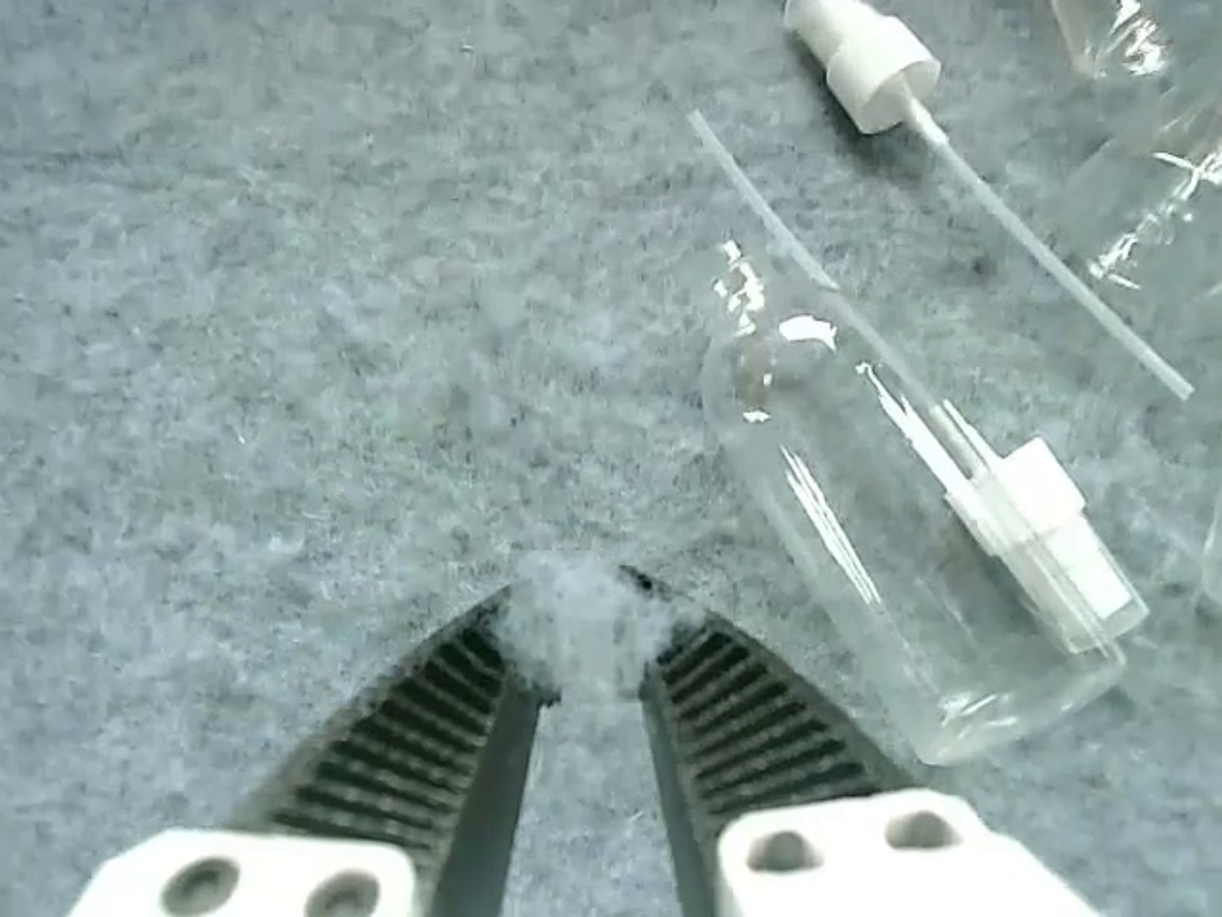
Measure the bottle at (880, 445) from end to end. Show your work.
Physical span ≈ 12.3 cm
Edge pixels: (762, 259), (1055, 720)
Span in the image = √((1055 − 762)² + (720 − 259)²) = 546 px
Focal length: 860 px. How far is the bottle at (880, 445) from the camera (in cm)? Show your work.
Depth = focal length × physical span / span in the image = 860 × 12.3 / 546 = 19.4 cm
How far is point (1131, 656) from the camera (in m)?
0.186
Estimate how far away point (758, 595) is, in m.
0.189
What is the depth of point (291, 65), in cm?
23.5
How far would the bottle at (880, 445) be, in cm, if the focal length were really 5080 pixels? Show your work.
Depth = focal length × physical span / span in the image = 5080 × 12.3 / 546 = 114.4 cm
